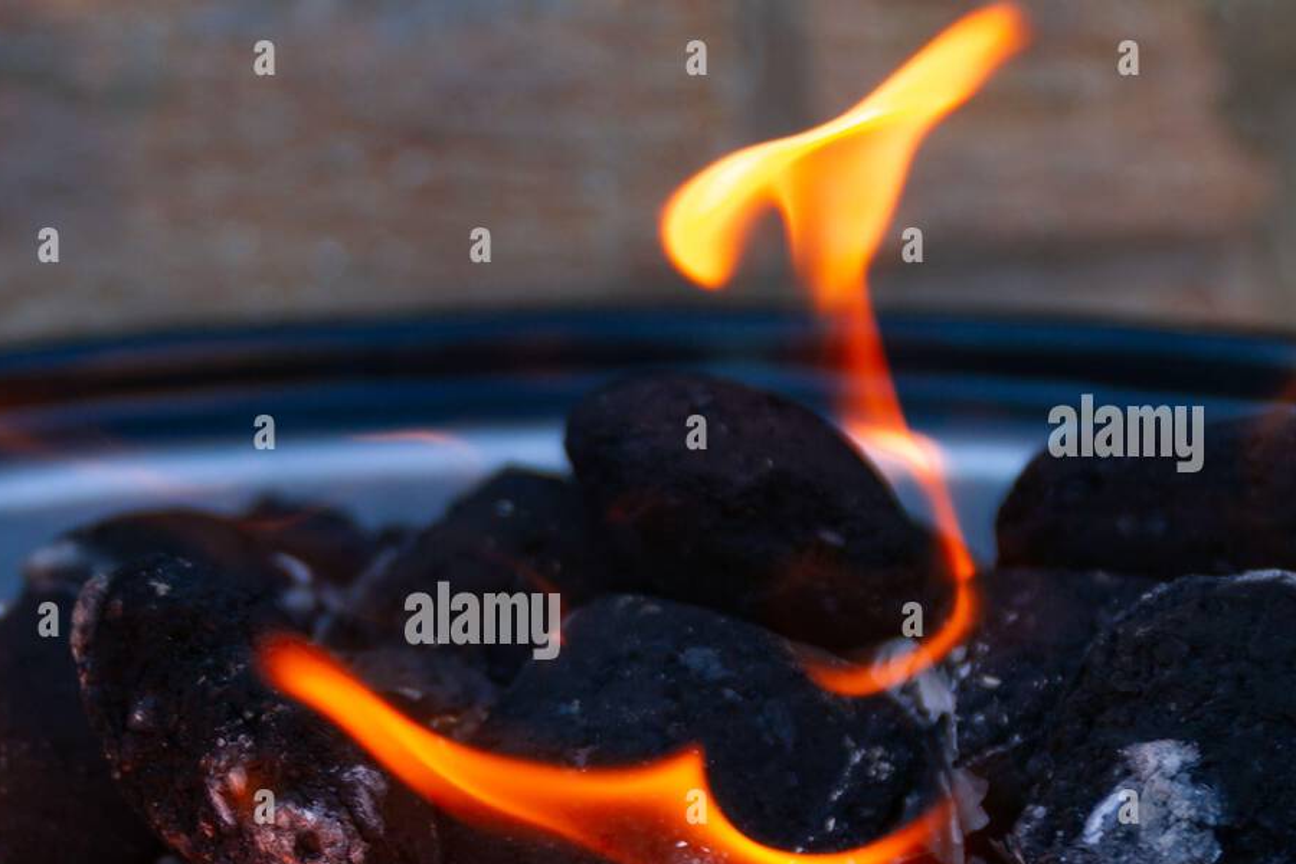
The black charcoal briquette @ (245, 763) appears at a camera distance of 36.1 centimeters.
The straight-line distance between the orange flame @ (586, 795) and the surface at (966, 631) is 6.3 centimeters.
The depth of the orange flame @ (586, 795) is 37.7 centimeters.
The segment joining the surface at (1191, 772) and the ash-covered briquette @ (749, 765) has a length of 5.3 centimeters.
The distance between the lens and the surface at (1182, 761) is 35.9 centimeters.
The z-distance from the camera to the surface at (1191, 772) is 35.8 centimeters.
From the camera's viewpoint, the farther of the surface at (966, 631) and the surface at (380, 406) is the surface at (380, 406).
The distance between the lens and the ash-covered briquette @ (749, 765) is 38.0 centimeters.
